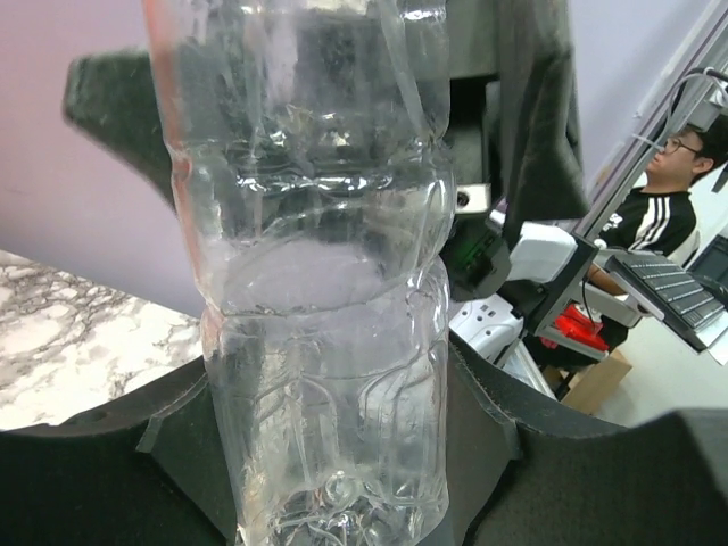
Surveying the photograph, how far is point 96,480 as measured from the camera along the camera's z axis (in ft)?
0.181

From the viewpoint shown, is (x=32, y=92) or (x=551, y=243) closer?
(x=551, y=243)

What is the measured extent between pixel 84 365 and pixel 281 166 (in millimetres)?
564

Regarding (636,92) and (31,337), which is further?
(636,92)

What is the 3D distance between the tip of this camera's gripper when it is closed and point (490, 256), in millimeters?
148

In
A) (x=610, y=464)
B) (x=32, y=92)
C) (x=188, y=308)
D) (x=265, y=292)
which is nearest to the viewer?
(x=610, y=464)

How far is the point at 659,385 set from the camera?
220.2cm

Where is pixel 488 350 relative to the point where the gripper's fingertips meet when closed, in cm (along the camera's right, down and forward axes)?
(13.8, 6.0, 33.6)

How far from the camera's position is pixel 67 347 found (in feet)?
1.788

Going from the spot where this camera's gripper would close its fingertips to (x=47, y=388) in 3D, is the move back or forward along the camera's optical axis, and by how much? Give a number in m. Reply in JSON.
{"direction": "forward", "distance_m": 0.339}

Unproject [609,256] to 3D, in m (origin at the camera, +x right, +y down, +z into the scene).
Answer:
(0.312, -0.029, 0.572)

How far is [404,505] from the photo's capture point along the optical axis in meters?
0.118

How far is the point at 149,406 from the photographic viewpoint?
8.1cm

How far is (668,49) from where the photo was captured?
1.882 ft

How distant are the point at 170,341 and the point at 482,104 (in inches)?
23.37

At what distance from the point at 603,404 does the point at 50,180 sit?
2.641m

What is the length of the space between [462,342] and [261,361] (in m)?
0.055

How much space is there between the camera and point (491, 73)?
0.147 metres

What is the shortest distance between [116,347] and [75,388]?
8.4 centimetres

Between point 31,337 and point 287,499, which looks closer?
point 287,499

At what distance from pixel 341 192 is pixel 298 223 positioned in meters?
0.011

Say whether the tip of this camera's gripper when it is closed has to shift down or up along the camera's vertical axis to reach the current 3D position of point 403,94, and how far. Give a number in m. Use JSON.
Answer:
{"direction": "up", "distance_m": 0.057}

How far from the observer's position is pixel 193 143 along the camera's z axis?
89mm

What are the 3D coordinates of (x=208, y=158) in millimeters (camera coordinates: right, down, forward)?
(-32, -24, 89)

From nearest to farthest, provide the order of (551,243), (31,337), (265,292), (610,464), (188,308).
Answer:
(610,464) → (265,292) → (551,243) → (31,337) → (188,308)

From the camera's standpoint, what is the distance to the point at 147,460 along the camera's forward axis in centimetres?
6.7

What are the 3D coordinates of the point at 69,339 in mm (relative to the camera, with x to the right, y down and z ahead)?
(-376, 77, 557)
